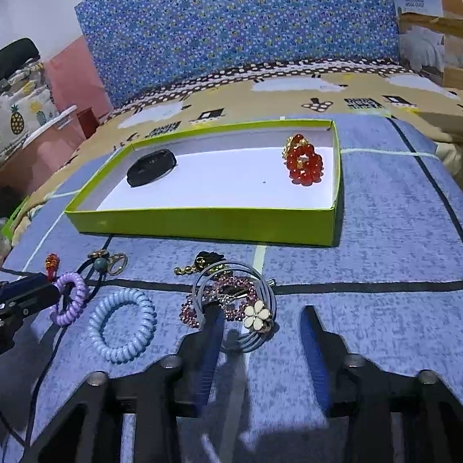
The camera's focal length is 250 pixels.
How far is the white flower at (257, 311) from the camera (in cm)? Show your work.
Real size ≈ 1.6 cm
Edge pixels: (257, 300), (257, 331)
Apparent size = 331 - 300 = 31 px
Depth = focal length · real size / apparent size = 250 · 1.6 / 31 = 12.9 cm
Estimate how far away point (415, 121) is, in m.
0.433
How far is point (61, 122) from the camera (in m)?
0.755
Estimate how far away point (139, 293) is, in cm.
15.7
